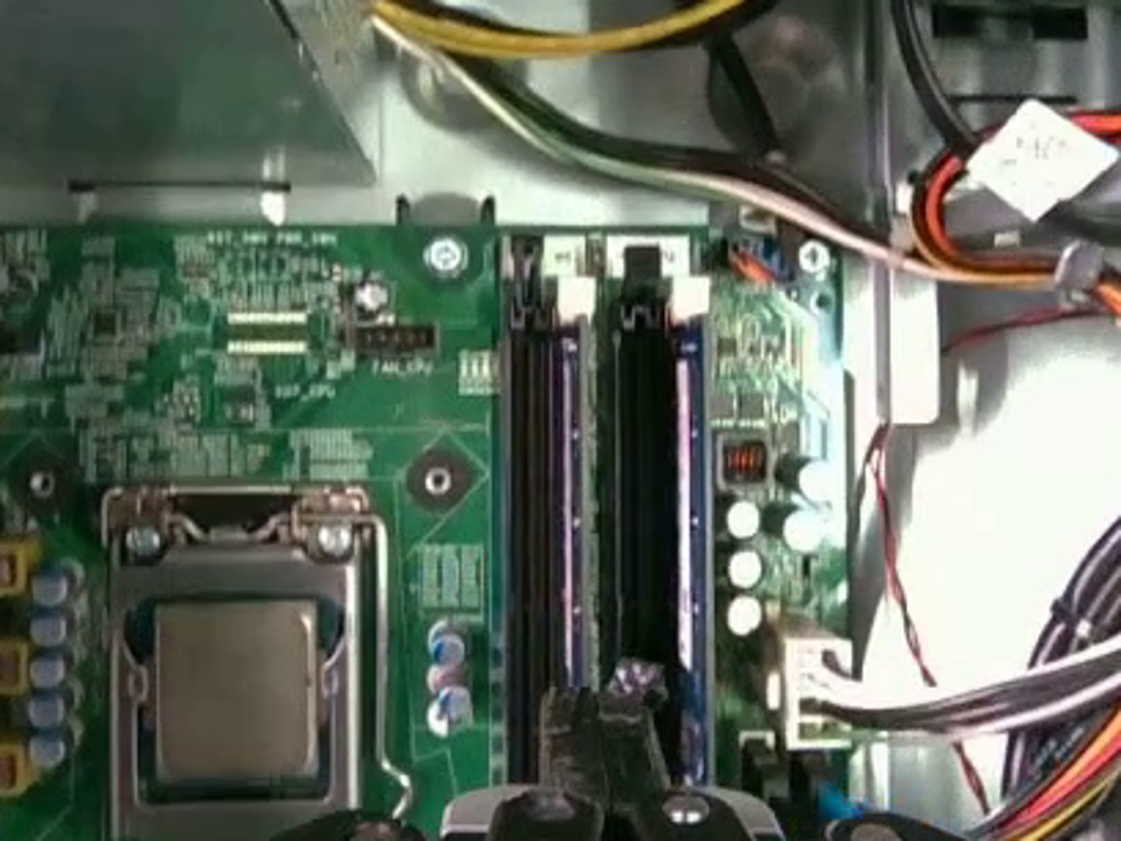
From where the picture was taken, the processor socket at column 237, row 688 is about 0.202 metres away.
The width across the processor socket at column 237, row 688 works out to 0.030 metres.
